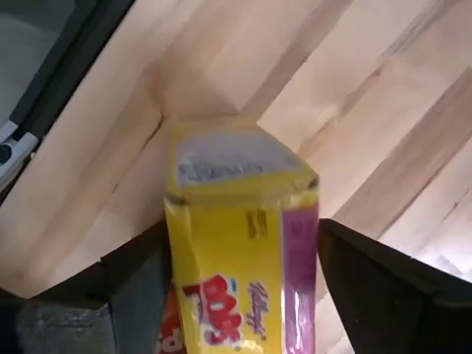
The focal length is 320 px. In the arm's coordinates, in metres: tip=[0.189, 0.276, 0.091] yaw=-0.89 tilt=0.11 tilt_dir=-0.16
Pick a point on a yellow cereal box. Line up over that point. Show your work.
Yellow cereal box: at (241, 246)
Spot straight below the gripper: (251, 232)
Gap right in the picture ≈ -0.007 m
Gap up in the picture ≈ 0.008 m (measured in the arm's xy plane; from this camera angle, the point appears below the landing spot)
Picture right, in the arm's axes = (cos(yaw), sin(yaw)) = (cos(-0.89), sin(-0.89)) = (0.629, -0.777)
Picture up, in the arm's axes = (-sin(yaw), cos(yaw)) = (0.777, 0.629)
Move = gap right * picture right + gap up * picture up = -0.007 * (0.629, -0.777) + 0.008 * (0.777, 0.629) = (0.002, 0.010) m
Target = tip + move = (0.189, 0.276) + (0.002, 0.010) = (0.191, 0.286) m
Length of the move = sqrt(0.002^2 + 0.010^2) = 0.010 m
Lined up already (within 0.02 m)? 0.010 < 0.02, so yes
